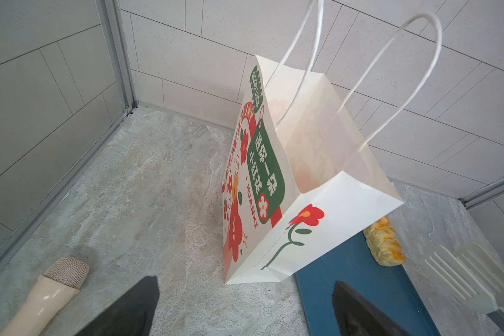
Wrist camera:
**How far ahead of the fingertips is the beige toy microphone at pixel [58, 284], measured along the gripper's pointing direction (centimeters)? Roughly is fine. Number only.**
11

**lateral offset of the beige toy microphone from the gripper fingers (centimeters)? Roughly is fine. Number only. Count right as positive.**
-25

